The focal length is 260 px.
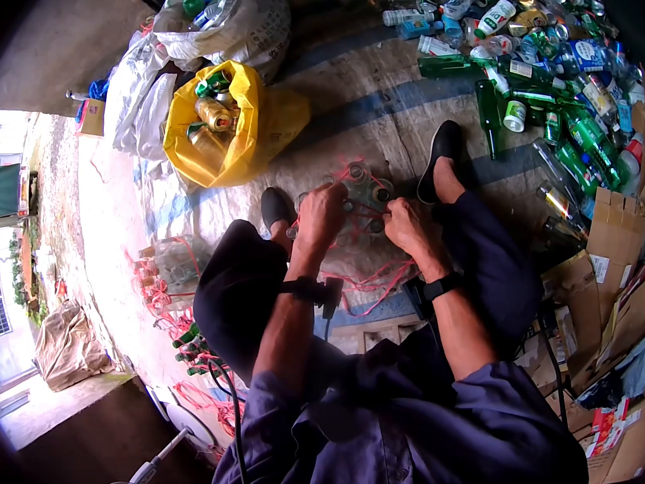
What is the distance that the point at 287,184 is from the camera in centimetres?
78.7

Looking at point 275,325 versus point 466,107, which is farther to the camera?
point 466,107

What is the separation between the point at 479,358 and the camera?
26.7 centimetres

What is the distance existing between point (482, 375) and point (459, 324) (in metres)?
0.083

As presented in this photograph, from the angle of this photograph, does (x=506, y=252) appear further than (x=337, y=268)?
No

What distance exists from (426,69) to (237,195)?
0.763m

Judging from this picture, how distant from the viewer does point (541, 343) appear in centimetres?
48.8

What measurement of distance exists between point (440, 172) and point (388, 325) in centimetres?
47.5

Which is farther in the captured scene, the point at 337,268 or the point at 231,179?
the point at 337,268

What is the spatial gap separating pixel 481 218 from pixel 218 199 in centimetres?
83.1

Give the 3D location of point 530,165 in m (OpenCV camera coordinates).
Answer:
(0.651, -0.247, 0.575)

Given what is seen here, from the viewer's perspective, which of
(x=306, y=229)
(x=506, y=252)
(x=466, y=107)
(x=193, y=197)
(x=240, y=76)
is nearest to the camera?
(x=506, y=252)

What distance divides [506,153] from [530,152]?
0.089 meters

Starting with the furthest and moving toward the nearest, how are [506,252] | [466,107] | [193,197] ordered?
[193,197], [466,107], [506,252]

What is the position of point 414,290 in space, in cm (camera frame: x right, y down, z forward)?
(14.2, 7.6, 37.2)

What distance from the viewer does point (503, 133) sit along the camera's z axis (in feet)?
1.897

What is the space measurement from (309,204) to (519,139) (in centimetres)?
70.9

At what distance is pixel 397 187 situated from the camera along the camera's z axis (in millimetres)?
730

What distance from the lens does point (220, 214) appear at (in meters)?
0.875

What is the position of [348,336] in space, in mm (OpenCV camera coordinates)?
(84, 315, 801)

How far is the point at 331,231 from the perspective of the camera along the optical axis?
426 mm

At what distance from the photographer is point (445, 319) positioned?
0.322 metres

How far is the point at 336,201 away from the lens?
1.421ft
